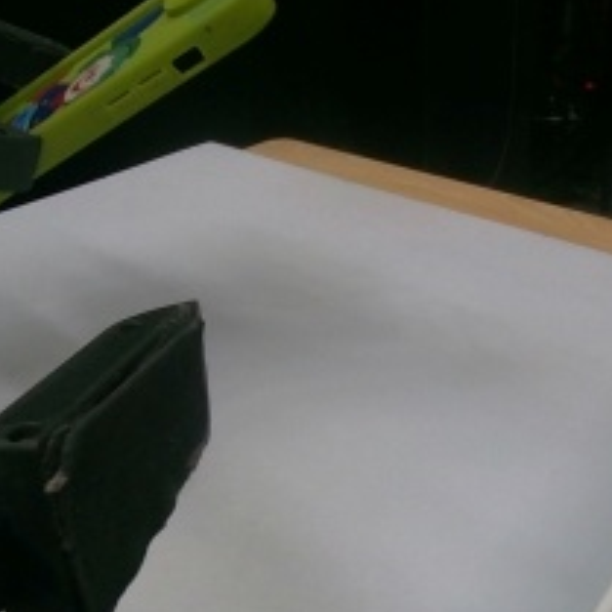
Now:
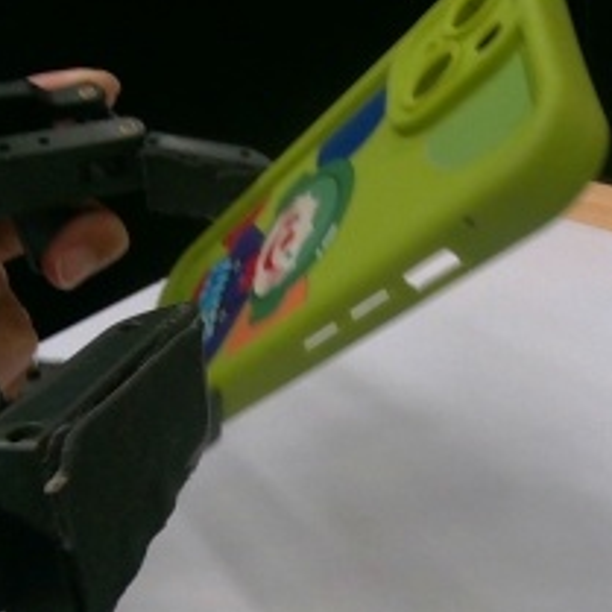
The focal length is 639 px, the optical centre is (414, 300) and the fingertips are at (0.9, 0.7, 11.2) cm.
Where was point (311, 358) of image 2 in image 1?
[113, 113]
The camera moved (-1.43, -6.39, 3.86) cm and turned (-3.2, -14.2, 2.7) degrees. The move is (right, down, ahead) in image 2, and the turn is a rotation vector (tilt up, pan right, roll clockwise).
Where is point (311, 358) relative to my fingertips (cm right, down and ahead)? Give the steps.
Match in image 1: (113, 113)
Lens distortion: small
Corrected for the turn = (113, 113) rotated by (3.2, 14.2, -2.7) degrees = (278, 100)
Parallax in y = 100 - 358 = -258 px
Pixels from centre = 100 - 300 = -200 px
Depth = (focal length · move down - pixels from centre · move ahead) / parallax = (639 · (-6.39) - (-200) · 3.86) / (-258) = (-4083.21 - (-772)) / (-258) = -3311.21 / (-258) = 12.8 cm
Right of the camera = (x - centre x) · depth / focal length = (311 - 414) · 12.8 / 639 = -2.1 cm
Down from the camera = (y - centre y) · depth / focal length = (358 - 300) · 12.8 / 639 = 1.2 cm
Offset = (right, down, depth) - fingertips = (-2.1, 1.2, 12.8) - (0.9, 0.7, 11.2) = (-3.0, 0.5, 1.6) cm
Between the fingers? maybe
